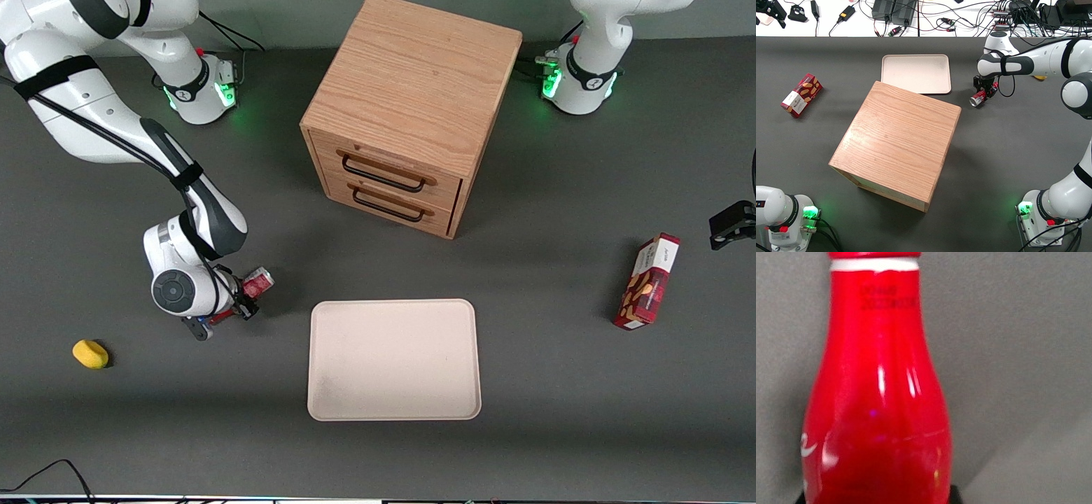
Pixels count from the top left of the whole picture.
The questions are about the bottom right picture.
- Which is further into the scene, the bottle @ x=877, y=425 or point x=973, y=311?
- Point x=973, y=311
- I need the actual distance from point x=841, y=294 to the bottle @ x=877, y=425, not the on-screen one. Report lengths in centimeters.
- ~3.9 centimeters
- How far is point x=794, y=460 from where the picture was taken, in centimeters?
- ~14.4 centimeters
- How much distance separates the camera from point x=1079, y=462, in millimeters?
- ~182 millimeters
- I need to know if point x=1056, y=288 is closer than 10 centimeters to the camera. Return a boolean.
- False
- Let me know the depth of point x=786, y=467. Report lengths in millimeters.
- ~144 millimeters
